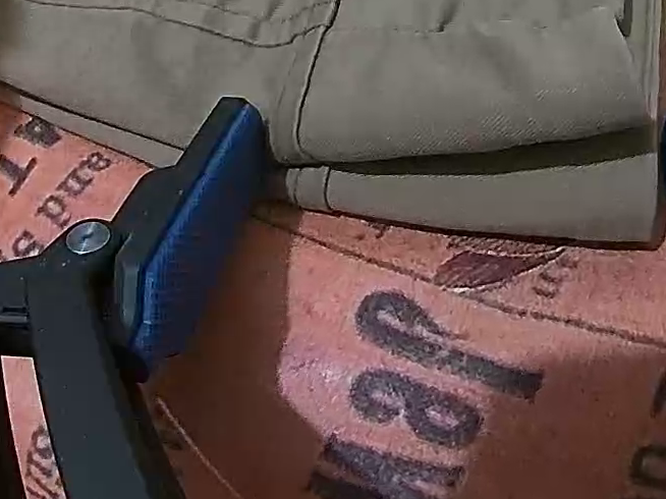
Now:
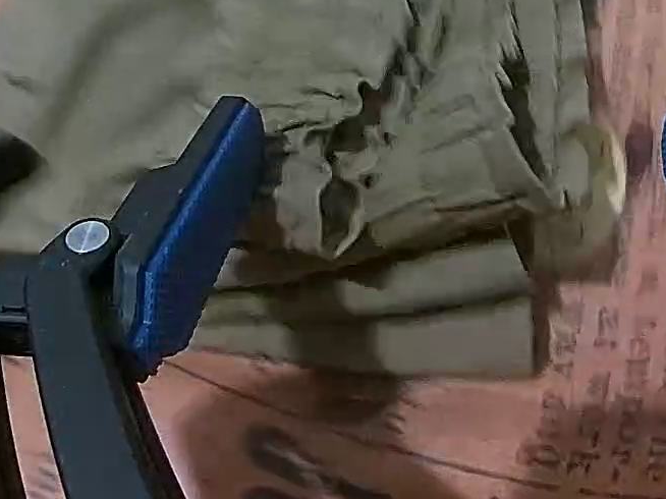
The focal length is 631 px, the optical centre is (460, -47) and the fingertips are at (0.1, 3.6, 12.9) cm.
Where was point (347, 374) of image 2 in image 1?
[473, 234]
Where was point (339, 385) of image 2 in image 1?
[469, 243]
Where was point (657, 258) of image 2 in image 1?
out of view
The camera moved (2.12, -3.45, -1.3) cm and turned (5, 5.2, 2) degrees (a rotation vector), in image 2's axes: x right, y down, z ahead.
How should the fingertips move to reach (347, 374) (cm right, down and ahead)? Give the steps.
Match in image 1: (473, 234)
Lens distortion: too large to triangulate
Estimated depth ≈ 11.3 cm
Right of the camera ≈ -2.4 cm
Down from the camera ≈ 9.1 cm
From the fingertips = (right, down, depth) - fingertips = (-2.4, 9.1, 11.3) - (0.1, 3.6, 12.9) = (-2.5, 5.5, -1.6) cm
Between the fingers? no
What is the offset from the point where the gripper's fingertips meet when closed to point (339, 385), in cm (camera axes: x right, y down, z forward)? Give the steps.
Match in image 1: (469, 243)
Lens distortion: too large to triangulate
Estimated depth ≈ 11.1 cm
Right of the camera ≈ -2.6 cm
Down from the camera ≈ 9.3 cm
From the fingertips = (right, down, depth) - fingertips = (-2.6, 9.3, 11.1) - (0.1, 3.6, 12.9) = (-2.7, 5.7, -1.8) cm
Between the fingers? no
